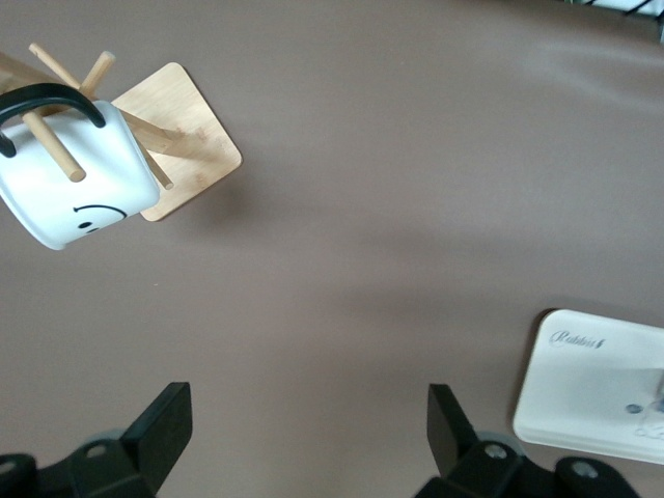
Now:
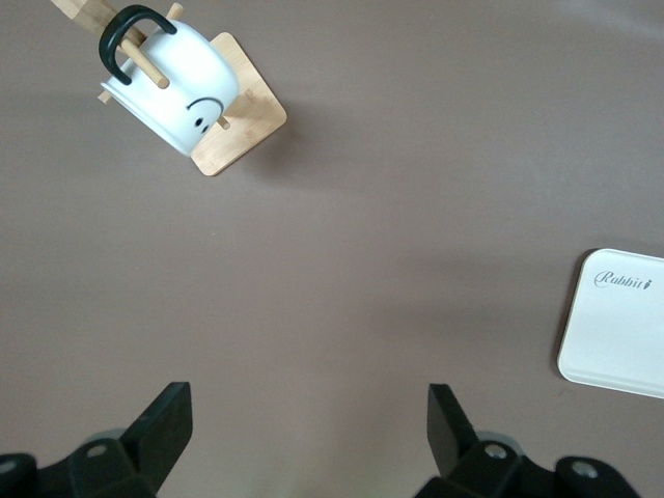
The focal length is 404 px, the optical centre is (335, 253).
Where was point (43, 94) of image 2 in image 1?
out of view
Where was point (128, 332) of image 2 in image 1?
[51, 390]
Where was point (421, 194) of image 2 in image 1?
[384, 248]
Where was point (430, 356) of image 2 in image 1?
[387, 414]
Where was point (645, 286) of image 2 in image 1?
[598, 346]
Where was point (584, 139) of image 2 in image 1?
[548, 199]
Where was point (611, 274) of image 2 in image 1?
[567, 333]
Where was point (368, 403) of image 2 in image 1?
[321, 463]
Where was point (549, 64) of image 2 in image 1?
[517, 122]
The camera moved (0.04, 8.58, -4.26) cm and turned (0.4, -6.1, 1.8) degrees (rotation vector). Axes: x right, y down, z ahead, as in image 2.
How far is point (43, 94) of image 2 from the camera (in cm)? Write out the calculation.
Match in image 1: out of view, so can't triangulate
Depth ≈ 62.2 cm
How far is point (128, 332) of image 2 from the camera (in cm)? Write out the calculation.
Match in image 1: (51, 390)
Lens distortion: small
With the camera's turn undone = (51, 390) rotated by (-0.4, 6.1, -1.8) degrees = (115, 392)
Parallax in y = 392 − 332 = 60 px
Pixels from centre = 392 − 253 = 139 px
Depth = (focal length × move down − pixels from centre × move ahead) ÷ parallax = (404 × 8.58 − 139 × (-4.26)) ÷ 60 = (3466.32 − (-592.14)) ÷ 60 = 4058.46 ÷ 60 = 67.6 cm
